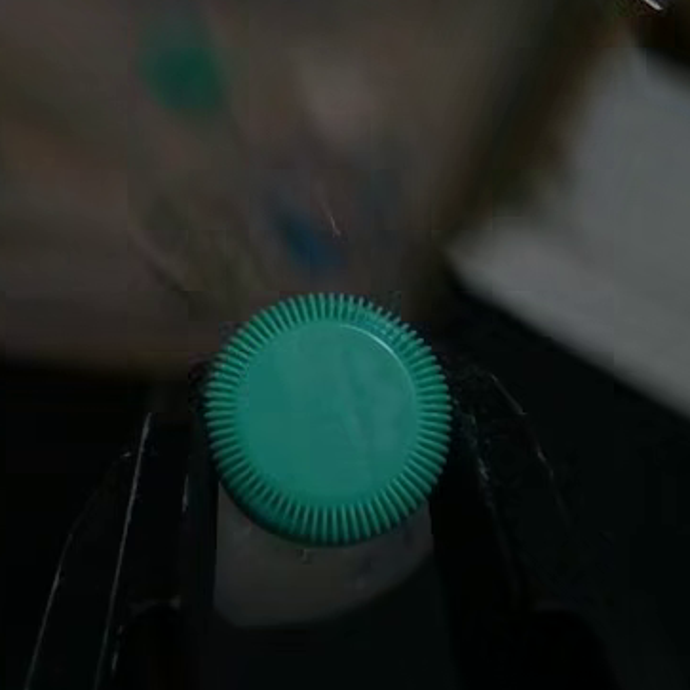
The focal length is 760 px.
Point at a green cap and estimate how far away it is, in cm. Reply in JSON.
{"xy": [329, 415], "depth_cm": 8.6}
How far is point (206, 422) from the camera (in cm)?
8.9
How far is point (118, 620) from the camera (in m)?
0.07
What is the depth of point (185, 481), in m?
0.08
